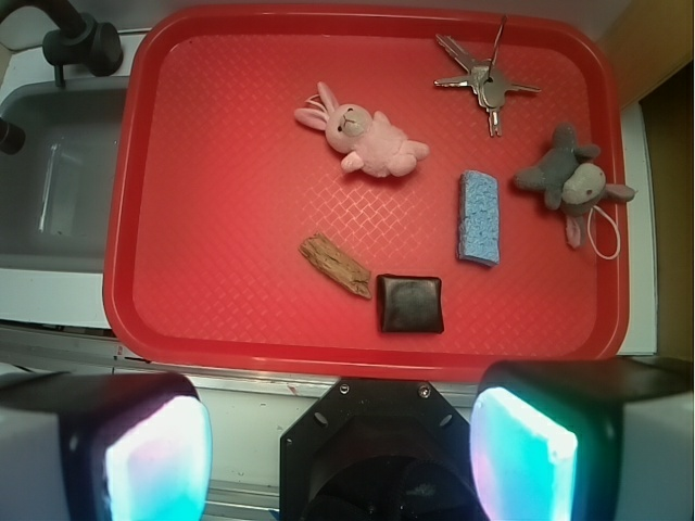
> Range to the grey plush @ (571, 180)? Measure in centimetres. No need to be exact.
26 centimetres
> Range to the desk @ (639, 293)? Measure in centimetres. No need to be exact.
28 centimetres
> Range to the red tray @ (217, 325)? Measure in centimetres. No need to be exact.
29 centimetres
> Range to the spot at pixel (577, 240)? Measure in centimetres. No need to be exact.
28 centimetres
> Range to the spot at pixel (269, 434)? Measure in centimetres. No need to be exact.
28 centimetres
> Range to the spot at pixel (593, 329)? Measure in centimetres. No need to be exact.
28 centimetres
